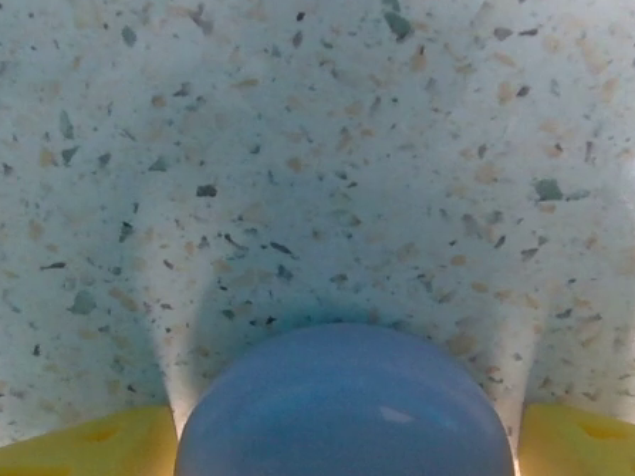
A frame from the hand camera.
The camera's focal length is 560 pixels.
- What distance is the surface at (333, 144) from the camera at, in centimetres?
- 7.7 cm
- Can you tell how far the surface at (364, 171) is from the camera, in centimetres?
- 7.8 cm
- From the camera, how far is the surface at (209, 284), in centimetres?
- 8.5 cm
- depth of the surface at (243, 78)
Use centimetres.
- 7.4 cm
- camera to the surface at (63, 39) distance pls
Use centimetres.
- 7.4 cm
